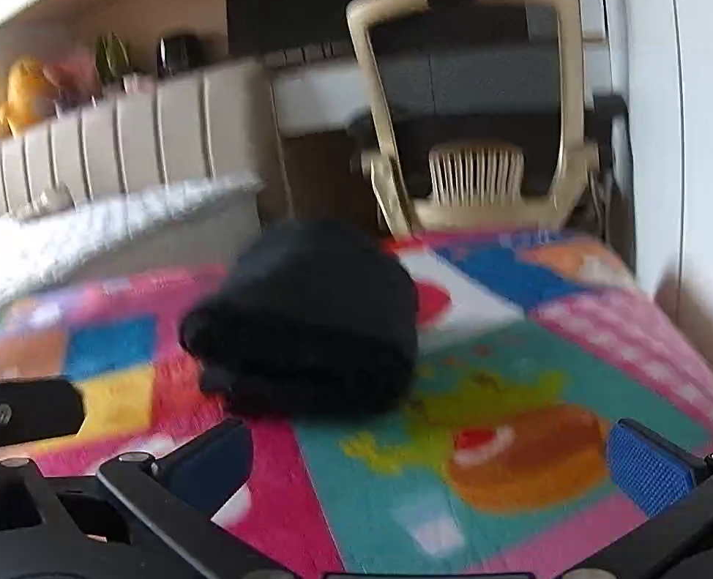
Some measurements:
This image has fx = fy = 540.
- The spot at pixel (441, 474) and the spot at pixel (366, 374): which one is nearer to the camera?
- the spot at pixel (441, 474)
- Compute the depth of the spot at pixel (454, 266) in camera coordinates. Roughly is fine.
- 504 mm
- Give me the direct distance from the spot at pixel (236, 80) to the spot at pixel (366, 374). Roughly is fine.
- 1291 mm
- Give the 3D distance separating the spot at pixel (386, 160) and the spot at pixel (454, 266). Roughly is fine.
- 660 mm
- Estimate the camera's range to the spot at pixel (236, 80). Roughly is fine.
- 1379 mm
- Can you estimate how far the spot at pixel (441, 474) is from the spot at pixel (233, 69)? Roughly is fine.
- 1375 mm
